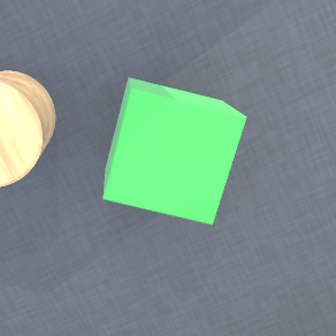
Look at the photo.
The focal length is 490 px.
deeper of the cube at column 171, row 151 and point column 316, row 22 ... Point column 316, row 22.
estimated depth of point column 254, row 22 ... 7.0 inches.
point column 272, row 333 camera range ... 8.5 inches.
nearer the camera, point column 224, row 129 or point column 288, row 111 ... Point column 224, row 129.
